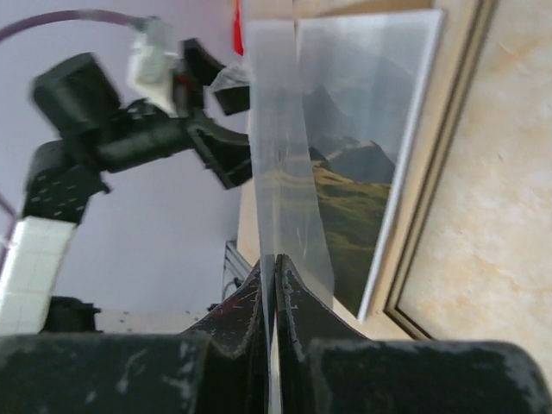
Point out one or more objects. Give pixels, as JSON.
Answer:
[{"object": "clear pane", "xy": [283, 155]}]

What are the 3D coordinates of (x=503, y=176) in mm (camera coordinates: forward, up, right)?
(339, 29, 212)

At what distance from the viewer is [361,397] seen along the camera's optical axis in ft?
0.098

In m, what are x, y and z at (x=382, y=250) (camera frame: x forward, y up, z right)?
(0.479, -0.056, 0.138)

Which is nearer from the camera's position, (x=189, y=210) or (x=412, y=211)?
(x=412, y=211)

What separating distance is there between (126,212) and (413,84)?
659 mm

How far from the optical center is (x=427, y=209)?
0.417 m

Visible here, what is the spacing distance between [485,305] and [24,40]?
2.657 feet

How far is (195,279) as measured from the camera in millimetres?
974

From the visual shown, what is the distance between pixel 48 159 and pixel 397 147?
0.385 m

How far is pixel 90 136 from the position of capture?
39.1cm

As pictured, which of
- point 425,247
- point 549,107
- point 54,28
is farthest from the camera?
point 54,28

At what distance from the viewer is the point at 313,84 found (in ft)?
1.970

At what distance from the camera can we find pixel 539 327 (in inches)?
12.42

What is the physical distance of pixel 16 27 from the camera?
64.7 cm

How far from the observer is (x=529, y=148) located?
0.318 meters

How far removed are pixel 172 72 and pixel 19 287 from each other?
30.6cm

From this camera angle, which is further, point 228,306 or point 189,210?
point 189,210
